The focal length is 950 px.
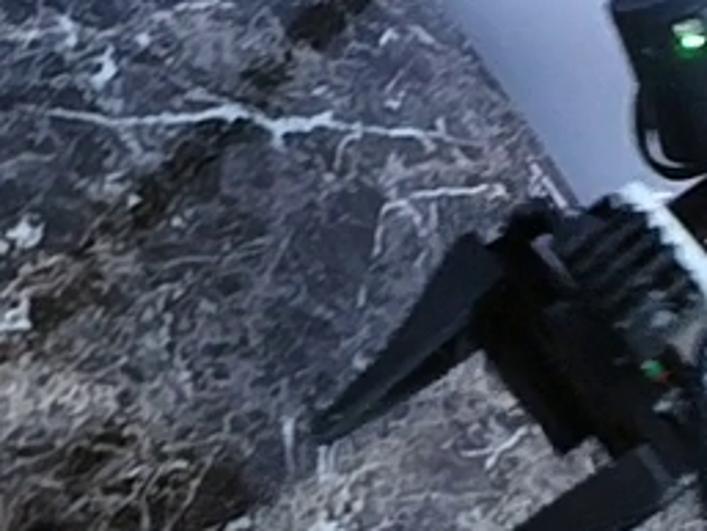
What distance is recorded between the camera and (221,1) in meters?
0.50

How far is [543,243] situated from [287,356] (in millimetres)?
136

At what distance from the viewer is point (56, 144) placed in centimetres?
36.2

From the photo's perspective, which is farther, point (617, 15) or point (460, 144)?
point (460, 144)

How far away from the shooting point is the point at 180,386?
1.125 ft

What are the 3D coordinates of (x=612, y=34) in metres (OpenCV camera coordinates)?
(0.207, -0.178, 0.713)

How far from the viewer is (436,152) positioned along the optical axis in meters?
0.57

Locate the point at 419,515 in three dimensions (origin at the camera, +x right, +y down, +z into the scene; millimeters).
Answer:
(30, 107, 397)

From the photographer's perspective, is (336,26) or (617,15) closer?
(617,15)

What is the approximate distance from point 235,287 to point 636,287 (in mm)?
212

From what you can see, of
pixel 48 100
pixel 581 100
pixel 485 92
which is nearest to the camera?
pixel 48 100

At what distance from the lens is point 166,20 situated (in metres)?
0.46

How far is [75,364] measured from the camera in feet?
1.04

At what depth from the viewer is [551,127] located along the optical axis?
2.474ft

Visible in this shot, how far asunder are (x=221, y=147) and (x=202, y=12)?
0.09 m

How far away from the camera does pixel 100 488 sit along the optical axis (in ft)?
0.98

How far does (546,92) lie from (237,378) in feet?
1.55

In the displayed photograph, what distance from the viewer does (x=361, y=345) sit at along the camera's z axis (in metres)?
0.43

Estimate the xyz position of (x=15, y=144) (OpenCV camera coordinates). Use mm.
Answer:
(-130, -47, 347)

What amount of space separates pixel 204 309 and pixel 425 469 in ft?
0.41

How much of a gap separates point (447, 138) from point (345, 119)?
96mm

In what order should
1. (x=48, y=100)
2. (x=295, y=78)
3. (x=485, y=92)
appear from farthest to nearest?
(x=485, y=92) > (x=295, y=78) > (x=48, y=100)

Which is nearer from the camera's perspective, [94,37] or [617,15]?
[617,15]
